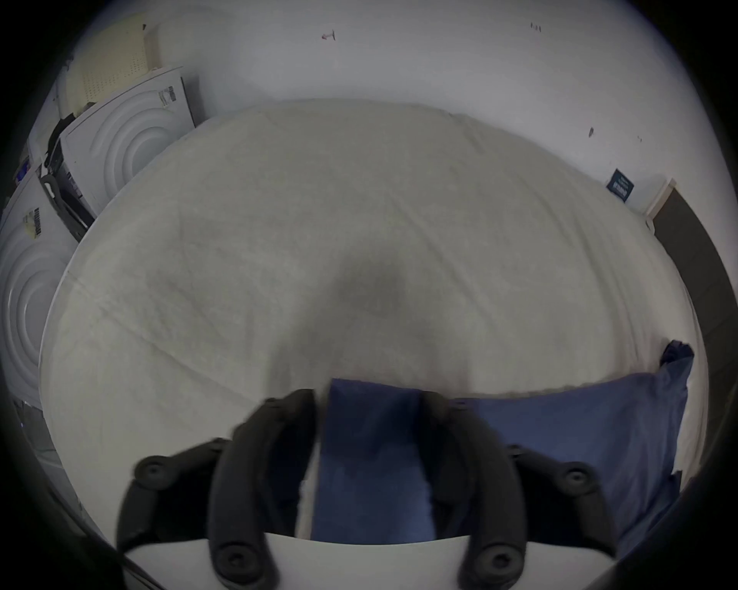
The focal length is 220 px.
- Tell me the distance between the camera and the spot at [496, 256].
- 16.5cm.
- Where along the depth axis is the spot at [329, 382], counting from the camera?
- 11.3cm.
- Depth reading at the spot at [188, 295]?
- 13.5cm.
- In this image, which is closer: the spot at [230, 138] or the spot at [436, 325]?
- The spot at [436, 325].
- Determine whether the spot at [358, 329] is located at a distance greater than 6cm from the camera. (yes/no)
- Yes.
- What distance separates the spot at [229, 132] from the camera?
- 33.6cm.
